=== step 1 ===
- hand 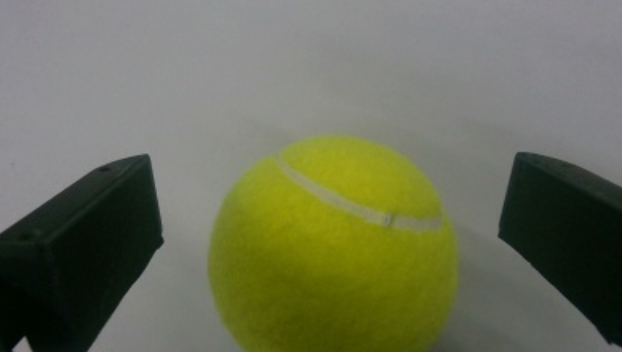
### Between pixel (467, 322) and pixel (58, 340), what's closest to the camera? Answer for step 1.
Going with pixel (58, 340).

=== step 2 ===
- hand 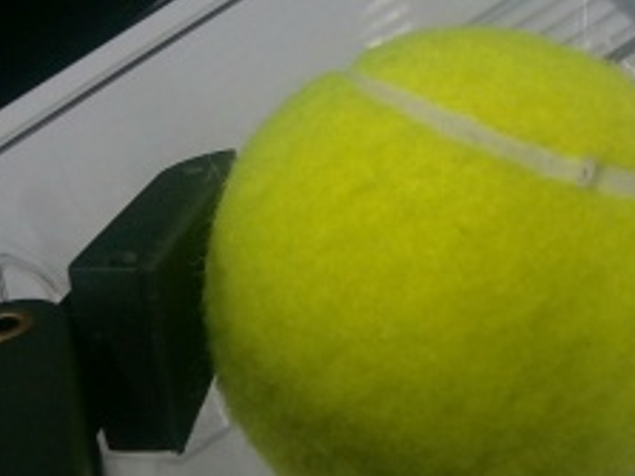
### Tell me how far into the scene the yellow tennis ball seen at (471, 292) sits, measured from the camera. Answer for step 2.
That's 6 centimeters.

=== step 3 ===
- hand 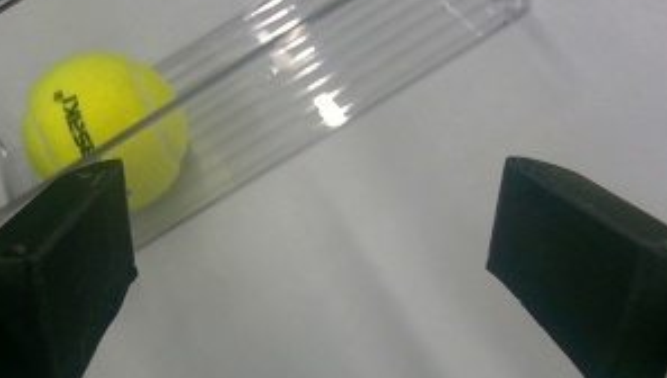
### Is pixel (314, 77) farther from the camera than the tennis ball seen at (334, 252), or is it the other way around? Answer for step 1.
Looks like pixel (314, 77).

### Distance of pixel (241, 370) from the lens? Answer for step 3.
About 19 centimeters from the camera.

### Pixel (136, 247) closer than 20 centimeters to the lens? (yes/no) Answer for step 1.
Yes.

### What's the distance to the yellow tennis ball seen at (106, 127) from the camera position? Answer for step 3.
Depth: 17 centimeters.

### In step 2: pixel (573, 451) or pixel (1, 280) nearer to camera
Should be pixel (573, 451).

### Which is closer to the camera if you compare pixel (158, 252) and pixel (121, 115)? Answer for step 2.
Pretty sure it's pixel (158, 252).

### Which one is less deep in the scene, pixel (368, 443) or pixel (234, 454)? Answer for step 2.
Closer: pixel (368, 443)

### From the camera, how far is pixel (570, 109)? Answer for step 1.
14 centimeters, roughly.

